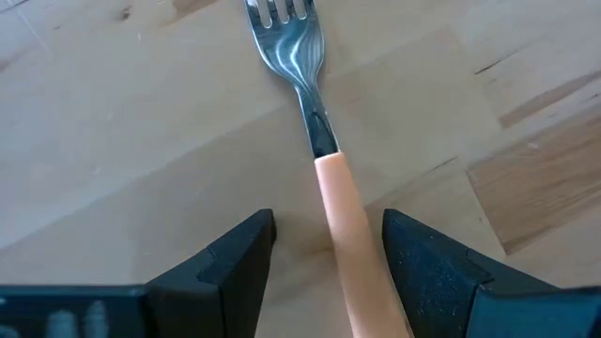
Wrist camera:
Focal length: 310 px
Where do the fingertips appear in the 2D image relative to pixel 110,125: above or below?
Below.
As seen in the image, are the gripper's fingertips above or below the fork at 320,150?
Below.
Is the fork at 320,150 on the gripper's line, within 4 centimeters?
Yes.
